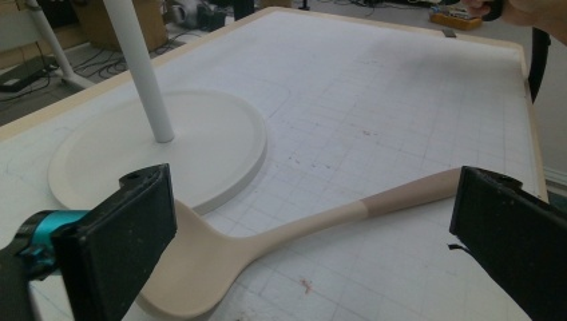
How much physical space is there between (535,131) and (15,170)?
21.76 inches

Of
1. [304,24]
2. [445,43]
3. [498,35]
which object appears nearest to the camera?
[445,43]

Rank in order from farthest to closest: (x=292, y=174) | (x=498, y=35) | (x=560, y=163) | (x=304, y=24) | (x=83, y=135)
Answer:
(x=498, y=35) → (x=560, y=163) → (x=304, y=24) → (x=83, y=135) → (x=292, y=174)

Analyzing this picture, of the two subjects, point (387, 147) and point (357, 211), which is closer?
point (357, 211)

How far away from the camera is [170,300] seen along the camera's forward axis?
0.571ft

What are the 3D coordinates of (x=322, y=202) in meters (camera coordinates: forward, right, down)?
(0.250, 0.034, 0.036)

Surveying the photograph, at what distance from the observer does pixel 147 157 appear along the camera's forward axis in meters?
0.276

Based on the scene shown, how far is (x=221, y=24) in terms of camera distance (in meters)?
2.250

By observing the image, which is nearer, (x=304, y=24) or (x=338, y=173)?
(x=338, y=173)

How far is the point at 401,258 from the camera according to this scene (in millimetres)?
210

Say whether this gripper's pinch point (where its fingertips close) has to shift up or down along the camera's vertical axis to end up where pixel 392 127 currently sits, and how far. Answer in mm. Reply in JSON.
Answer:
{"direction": "up", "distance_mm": 45}

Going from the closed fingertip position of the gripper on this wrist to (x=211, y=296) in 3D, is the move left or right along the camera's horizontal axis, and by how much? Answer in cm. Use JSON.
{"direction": "left", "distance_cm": 5.5}

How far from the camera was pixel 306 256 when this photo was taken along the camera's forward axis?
212 mm

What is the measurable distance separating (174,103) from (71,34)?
2.413 metres

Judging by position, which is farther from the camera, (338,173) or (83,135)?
(83,135)

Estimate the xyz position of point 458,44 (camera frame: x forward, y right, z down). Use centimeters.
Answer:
(53.2, 32.2, -21.4)

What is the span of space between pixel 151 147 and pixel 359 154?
8.19 inches

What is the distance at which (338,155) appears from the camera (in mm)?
296

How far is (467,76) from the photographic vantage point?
0.433 metres

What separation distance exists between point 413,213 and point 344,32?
1.486ft

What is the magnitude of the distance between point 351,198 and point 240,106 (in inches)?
6.90

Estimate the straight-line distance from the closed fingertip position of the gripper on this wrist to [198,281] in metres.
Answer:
0.122

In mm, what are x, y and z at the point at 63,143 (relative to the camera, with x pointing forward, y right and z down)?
(291, -222, -17)

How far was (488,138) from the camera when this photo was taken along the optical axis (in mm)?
320

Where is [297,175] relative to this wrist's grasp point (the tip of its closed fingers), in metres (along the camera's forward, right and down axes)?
(0.160, 0.003, 0.007)

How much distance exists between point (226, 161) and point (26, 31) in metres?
1.851

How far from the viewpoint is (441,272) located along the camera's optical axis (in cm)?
20.3
